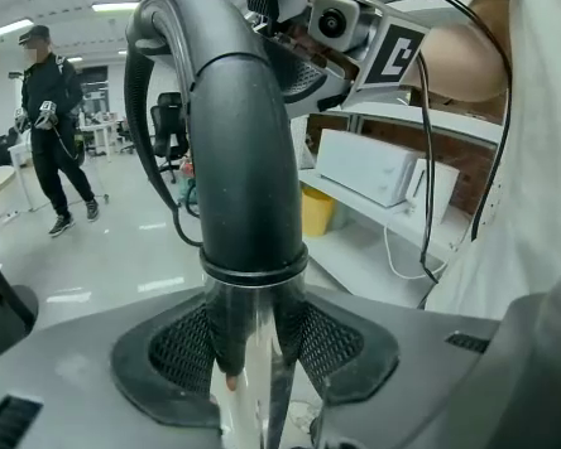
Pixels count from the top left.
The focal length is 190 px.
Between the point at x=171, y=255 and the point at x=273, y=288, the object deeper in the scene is the point at x=171, y=255.
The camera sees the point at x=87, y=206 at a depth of 1.35 m.
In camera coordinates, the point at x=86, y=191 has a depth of 1.29 m.
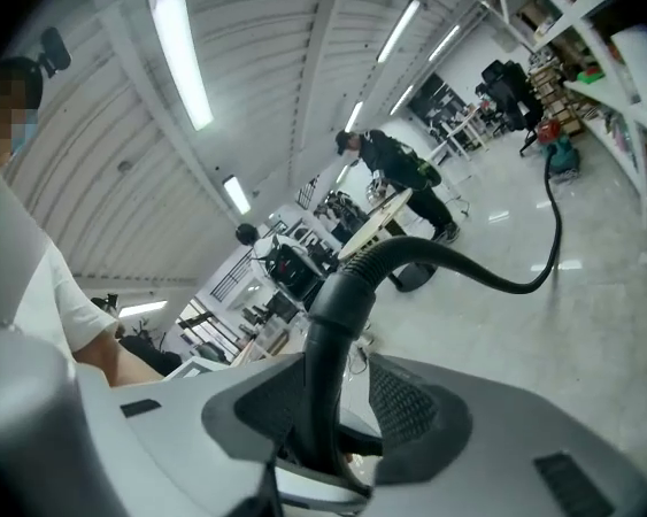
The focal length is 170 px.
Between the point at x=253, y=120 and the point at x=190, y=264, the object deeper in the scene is the point at x=190, y=264.
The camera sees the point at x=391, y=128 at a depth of 4.62 m.
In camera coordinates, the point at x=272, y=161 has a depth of 3.29 m.
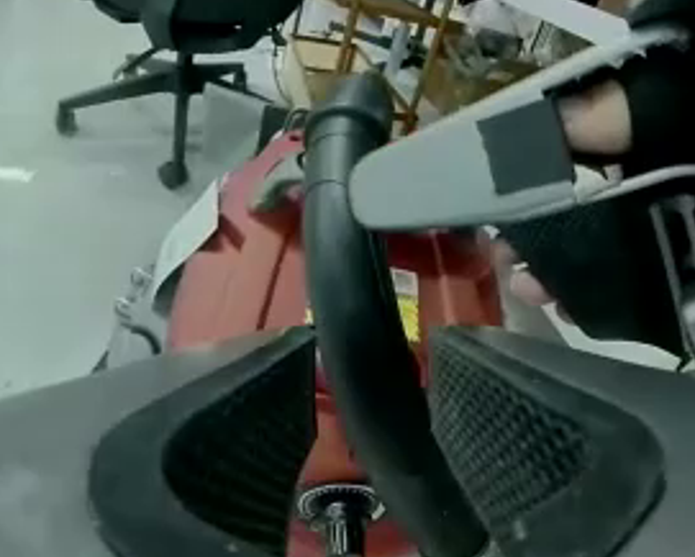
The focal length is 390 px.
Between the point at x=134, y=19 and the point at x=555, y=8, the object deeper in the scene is the point at x=134, y=19.
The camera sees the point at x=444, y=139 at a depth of 0.09 m.
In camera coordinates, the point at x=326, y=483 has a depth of 0.19 m.
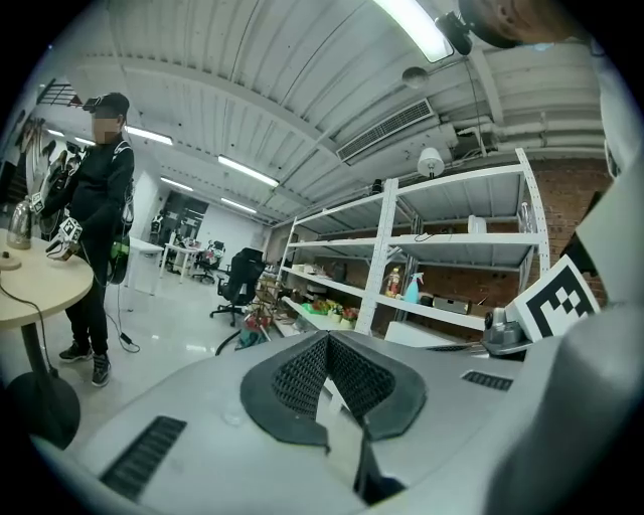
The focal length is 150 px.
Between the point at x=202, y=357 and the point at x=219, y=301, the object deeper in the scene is the point at x=219, y=301.
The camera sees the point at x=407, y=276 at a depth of 1.41 m.
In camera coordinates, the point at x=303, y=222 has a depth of 2.52 m.
